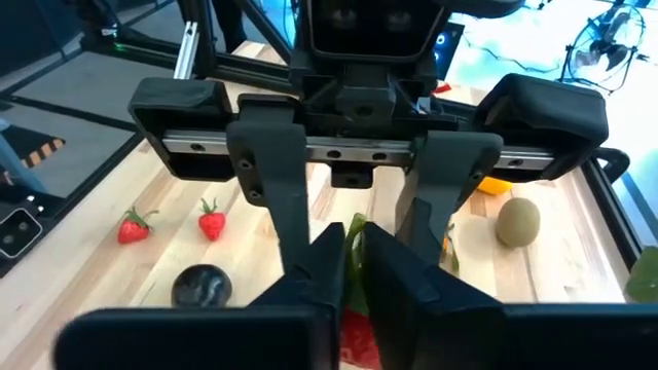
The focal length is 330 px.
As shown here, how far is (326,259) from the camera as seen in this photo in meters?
0.078

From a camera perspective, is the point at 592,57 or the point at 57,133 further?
the point at 592,57

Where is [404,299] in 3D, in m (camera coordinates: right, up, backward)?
(0.015, -0.022, -0.065)

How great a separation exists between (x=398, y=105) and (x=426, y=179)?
0.034m

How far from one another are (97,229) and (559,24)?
454.7cm

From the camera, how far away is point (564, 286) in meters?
0.416

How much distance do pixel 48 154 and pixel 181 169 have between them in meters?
1.943

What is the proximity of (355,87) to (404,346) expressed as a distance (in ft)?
0.309

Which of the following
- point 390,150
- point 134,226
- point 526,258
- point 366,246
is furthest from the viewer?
point 526,258

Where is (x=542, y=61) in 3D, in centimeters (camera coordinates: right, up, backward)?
(188.1, 107.0, -289.9)

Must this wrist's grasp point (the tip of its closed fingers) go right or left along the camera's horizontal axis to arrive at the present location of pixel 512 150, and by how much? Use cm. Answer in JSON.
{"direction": "right", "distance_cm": 7.1}

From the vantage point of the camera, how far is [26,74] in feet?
6.680

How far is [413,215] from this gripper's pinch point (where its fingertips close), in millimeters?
25

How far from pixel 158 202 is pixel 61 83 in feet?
7.328

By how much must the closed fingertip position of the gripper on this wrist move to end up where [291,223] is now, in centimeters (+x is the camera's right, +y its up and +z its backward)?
(-2.3, 0.4, -1.0)

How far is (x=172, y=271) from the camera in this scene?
1.243 ft

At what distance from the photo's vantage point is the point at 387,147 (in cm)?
14.4

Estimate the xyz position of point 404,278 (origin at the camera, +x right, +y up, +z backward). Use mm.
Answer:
(16, -19, -68)

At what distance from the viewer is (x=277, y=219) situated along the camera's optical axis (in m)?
0.120

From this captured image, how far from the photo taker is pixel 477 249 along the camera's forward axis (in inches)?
17.43

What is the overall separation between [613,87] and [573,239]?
294.1cm

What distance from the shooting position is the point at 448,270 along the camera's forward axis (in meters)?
0.415

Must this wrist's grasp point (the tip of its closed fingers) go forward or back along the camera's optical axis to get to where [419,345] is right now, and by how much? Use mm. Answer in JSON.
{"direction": "back", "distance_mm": 50}

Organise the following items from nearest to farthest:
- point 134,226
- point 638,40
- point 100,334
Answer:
point 100,334 < point 134,226 < point 638,40

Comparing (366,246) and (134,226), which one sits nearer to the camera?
(366,246)

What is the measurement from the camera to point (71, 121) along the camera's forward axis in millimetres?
1816

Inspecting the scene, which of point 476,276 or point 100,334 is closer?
point 100,334
